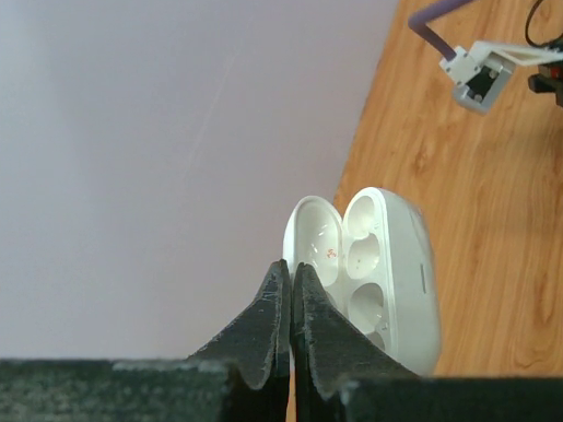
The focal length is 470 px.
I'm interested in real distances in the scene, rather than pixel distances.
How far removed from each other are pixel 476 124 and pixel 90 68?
0.459m

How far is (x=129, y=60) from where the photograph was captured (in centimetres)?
55.9

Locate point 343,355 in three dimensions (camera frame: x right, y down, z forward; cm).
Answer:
(1.1, 2.4, 7.9)

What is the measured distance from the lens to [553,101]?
50.5 cm

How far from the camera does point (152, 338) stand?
1.851ft

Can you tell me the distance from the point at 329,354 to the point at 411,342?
2.66 inches

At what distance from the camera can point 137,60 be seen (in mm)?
565

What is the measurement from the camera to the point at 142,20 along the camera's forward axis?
570 millimetres

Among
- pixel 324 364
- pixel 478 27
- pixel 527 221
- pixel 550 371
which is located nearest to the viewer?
pixel 324 364

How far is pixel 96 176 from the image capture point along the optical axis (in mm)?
535

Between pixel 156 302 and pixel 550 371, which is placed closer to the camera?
pixel 550 371

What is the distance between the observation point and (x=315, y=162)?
713 mm

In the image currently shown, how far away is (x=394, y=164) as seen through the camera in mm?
659

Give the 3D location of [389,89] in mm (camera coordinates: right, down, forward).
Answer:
(171, -192, 743)

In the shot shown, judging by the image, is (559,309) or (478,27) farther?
(478,27)

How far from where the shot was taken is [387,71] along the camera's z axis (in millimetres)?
767

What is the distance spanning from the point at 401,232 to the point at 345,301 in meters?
0.028

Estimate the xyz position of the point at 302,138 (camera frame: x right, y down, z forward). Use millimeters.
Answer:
(31, -107, 701)

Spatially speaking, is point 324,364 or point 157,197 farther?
point 157,197

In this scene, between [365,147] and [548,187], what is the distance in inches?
11.97

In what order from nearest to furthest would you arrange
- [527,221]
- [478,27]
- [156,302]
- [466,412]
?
[466,412] < [527,221] < [156,302] < [478,27]

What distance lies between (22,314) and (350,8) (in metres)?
0.639

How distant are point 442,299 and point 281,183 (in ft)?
0.915
